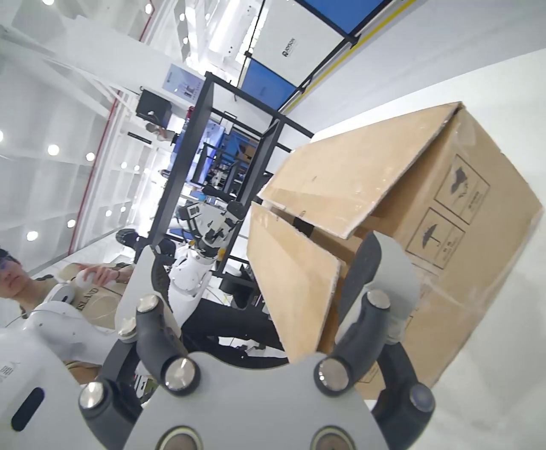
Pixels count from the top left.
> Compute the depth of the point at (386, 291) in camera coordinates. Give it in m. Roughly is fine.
The depth is 0.08 m.
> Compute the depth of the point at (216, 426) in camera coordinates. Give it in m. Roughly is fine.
The depth is 0.05 m.
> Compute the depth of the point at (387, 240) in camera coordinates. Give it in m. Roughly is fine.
The depth is 0.09 m.
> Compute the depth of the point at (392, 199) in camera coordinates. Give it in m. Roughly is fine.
The depth is 0.15 m.
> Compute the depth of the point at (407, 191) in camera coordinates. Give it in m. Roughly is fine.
The depth is 0.14 m.
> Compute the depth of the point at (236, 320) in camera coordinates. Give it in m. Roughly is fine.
The depth is 0.95 m.
